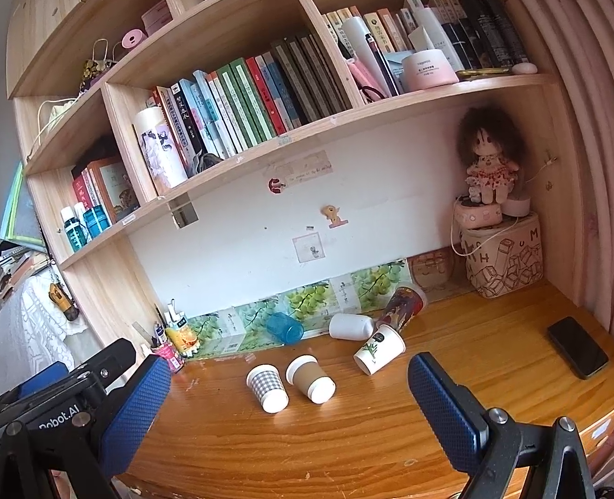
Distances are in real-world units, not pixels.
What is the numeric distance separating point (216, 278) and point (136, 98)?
545 millimetres

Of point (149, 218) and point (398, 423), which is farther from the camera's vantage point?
point (149, 218)

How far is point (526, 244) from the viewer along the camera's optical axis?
507 mm

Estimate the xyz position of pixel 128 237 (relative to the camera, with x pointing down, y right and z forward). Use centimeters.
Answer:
(-4.9, -58.1, 80.7)

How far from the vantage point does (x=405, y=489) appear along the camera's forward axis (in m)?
0.257

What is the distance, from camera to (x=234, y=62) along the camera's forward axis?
477mm

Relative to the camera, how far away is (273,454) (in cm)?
38.9

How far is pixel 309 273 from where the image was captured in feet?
2.516

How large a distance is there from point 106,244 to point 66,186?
22.5cm

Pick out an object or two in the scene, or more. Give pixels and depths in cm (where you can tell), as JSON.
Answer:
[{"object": "checked cup", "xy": [268, 388], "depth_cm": 49.0}, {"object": "black phone", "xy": [578, 347]}]

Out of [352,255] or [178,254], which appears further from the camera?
[178,254]

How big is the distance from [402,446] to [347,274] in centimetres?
47.8

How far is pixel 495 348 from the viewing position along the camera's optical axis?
42.6 cm

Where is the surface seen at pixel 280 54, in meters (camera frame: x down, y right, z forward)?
(-0.382, -0.045, 0.461)

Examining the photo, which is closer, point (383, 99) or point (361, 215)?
point (383, 99)

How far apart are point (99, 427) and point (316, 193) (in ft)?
2.223

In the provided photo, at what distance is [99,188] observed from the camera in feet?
1.968

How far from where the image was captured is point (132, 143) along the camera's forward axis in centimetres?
43.1
